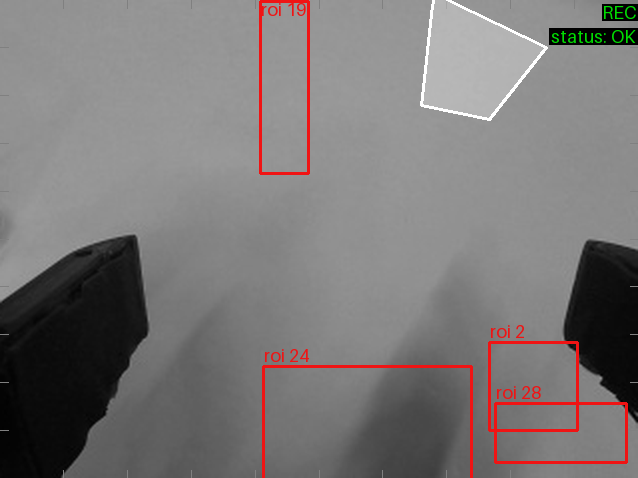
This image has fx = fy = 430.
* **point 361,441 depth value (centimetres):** 10.9
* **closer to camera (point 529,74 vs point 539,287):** point 539,287
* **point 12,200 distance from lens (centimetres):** 12.2
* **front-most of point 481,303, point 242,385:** point 242,385
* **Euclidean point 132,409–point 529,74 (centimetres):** 20.2
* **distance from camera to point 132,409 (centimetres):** 10.3
